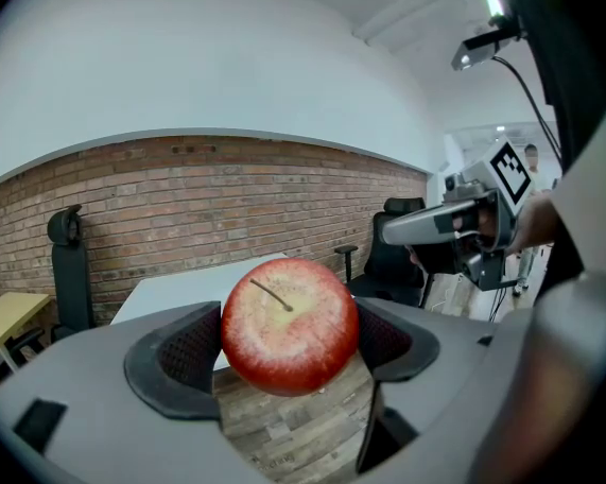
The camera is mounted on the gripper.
In this photo, of the spot at pixel column 305, row 277 and the spot at pixel column 207, row 225, the more distant one is the spot at pixel column 207, row 225.
Seen from the camera, the spot at pixel column 276, row 110 lies at a depth of 64.8 cm.
As the crow flies, the spot at pixel column 310, row 312 to the spot at pixel column 413, row 205 is 146.5 cm.
The range from the camera to the spot at pixel column 413, row 205 is 117.6 cm.
Going straight from the spot at pixel column 276, row 110 to the spot at pixel column 313, row 252 covers 89.0 cm.
Looking through the camera, the spot at pixel column 310, row 312 is about 8.3 cm away.
From the look of it, the spot at pixel column 292, row 299 is 8.6 cm from the camera.
